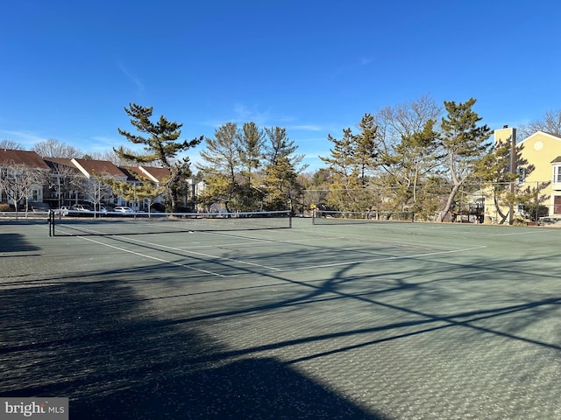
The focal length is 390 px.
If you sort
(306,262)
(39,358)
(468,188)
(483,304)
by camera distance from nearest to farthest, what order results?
(39,358) → (483,304) → (306,262) → (468,188)

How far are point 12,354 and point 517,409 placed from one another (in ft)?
12.9

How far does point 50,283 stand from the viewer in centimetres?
637

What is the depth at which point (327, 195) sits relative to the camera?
39.5 m

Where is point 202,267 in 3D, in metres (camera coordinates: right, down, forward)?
(-1.66, 1.21, 8.20)

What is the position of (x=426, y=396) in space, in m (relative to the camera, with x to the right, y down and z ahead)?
(1.02, 1.31, 2.71)

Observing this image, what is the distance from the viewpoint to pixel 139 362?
3199 millimetres

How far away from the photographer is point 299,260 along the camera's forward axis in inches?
368

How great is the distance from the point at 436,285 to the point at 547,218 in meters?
27.8

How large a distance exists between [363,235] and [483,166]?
1669 centimetres

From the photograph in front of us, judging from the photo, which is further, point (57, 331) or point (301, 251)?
point (301, 251)

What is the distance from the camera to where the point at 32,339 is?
3.74 metres

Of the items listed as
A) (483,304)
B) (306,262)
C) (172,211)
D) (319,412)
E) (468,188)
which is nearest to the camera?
(319,412)

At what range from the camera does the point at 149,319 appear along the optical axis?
445cm

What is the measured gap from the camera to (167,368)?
309 centimetres

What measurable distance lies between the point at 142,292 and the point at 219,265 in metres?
2.74

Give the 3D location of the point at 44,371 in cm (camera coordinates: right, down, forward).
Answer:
(-184, 126, 302)

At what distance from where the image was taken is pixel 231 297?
5523 millimetres

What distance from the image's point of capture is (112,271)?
24.8ft

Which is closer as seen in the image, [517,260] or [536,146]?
[517,260]

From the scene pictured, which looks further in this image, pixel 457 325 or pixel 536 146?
pixel 536 146

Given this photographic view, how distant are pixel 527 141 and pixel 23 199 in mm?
55628

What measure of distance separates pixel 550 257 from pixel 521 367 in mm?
8559
